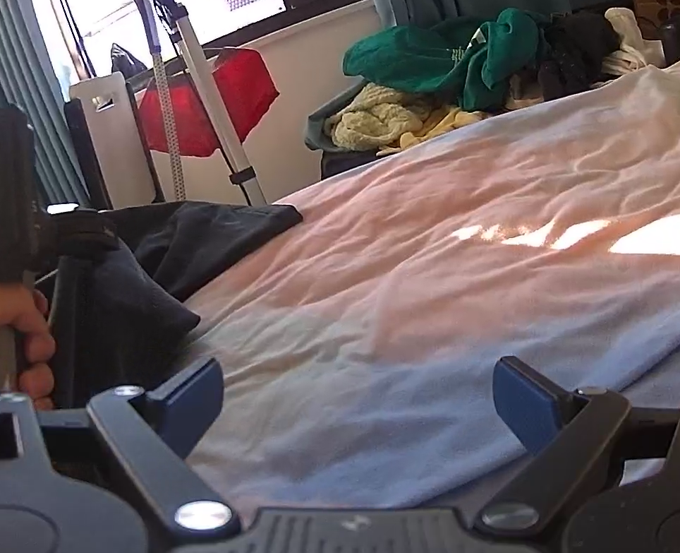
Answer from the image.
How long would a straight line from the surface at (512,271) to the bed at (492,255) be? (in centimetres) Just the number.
3.3

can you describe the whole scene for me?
a gripper is facing a rumpled bed covered with a pastel pink, white and blue sheet, with a dark cloth on the left and patches of sunlight on the right. behind it there's a pile of clothes and fabric, plus a window with a blue-grey curtain, some metal poles and something red against a pale wall. a hand holding a dark device is partly in view at the left edge.

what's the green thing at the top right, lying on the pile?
a piece of green fabric or clothing

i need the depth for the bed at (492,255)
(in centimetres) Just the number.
41.6

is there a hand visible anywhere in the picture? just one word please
yes

